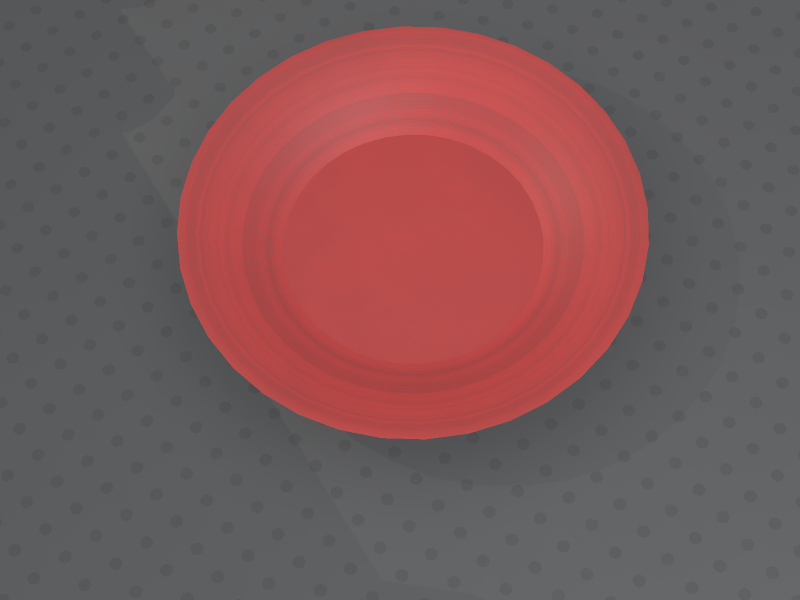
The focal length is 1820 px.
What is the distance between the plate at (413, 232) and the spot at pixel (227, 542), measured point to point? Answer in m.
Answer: 0.143 m
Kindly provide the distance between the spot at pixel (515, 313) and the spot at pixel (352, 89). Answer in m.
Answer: 0.115 m
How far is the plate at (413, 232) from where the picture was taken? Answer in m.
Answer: 0.713 m
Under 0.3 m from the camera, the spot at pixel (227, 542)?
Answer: no
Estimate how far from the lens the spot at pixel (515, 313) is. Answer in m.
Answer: 0.696 m
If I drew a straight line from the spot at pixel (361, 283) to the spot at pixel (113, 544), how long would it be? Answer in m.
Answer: 0.137 m
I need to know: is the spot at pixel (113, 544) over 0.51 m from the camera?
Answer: yes
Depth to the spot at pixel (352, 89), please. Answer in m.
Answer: 0.732 m
